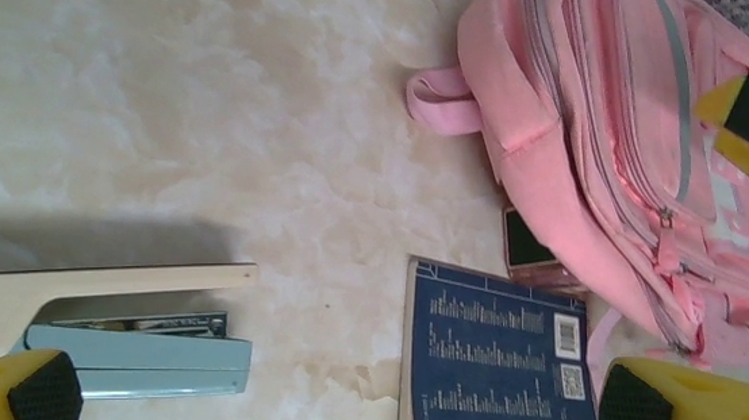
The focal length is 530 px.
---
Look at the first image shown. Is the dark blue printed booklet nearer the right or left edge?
Right.
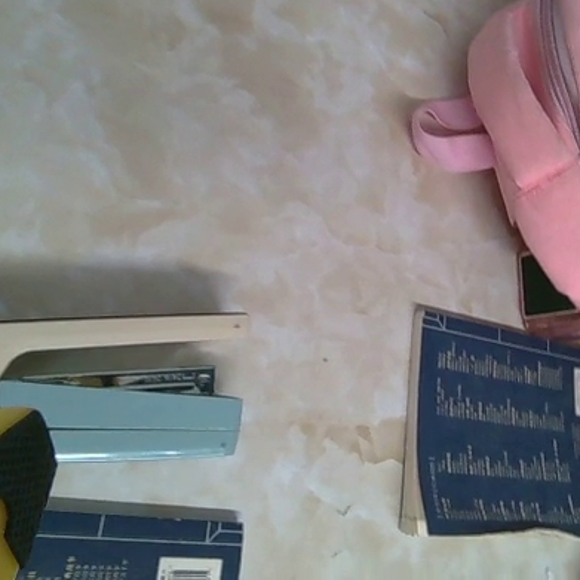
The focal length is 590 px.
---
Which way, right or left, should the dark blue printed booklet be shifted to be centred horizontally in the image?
Left.
